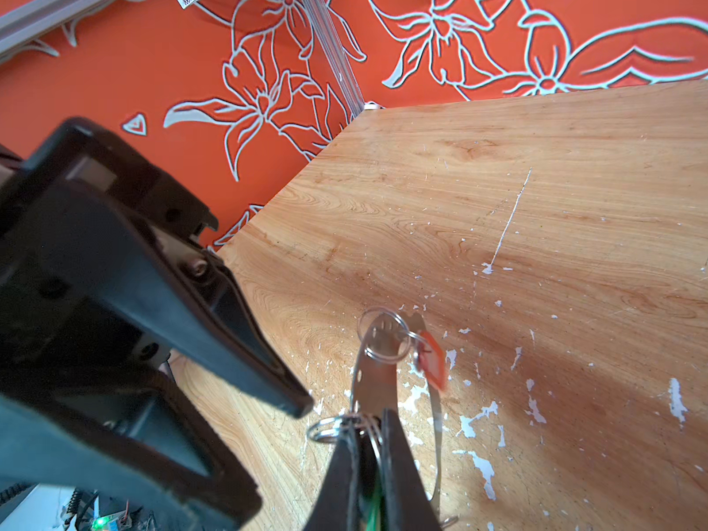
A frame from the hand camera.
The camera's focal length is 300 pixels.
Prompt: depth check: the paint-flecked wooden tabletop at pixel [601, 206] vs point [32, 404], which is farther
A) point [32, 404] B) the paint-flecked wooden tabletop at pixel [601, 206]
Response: B

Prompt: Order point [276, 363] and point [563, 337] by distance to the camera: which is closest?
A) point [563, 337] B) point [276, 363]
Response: B

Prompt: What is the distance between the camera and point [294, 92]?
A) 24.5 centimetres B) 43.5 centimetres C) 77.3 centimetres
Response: C

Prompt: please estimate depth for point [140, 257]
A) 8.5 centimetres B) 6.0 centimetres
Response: A

